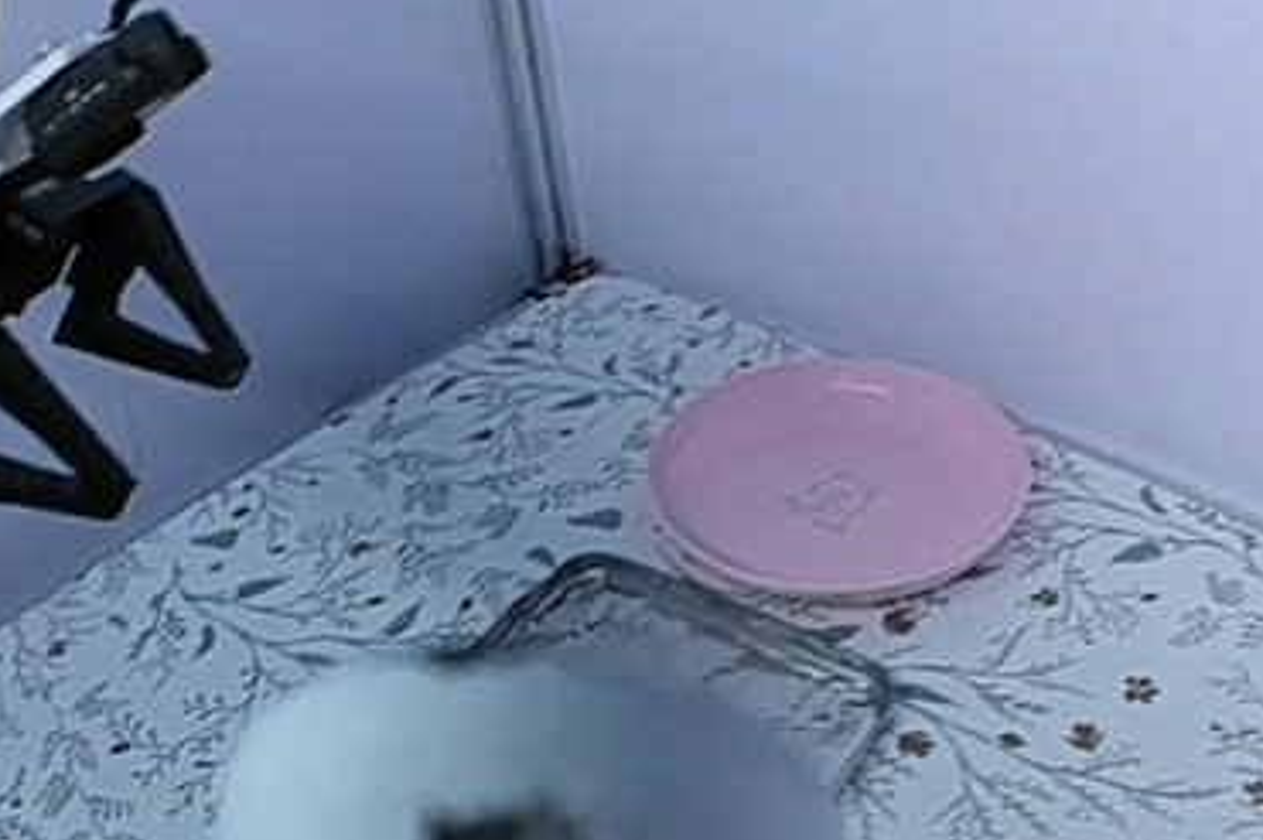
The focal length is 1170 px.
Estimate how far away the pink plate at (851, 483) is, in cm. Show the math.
Real size ≈ 19.5 cm
Edges: (653, 483), (1029, 483)
Size in pixels = 1029 - 653 = 376 px
Distance = focal length · real size / size in pixels = 1170 · 19.5 / 376 = 60.7 cm
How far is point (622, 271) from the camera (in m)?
0.854
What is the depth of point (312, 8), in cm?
66.4
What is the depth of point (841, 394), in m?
0.652
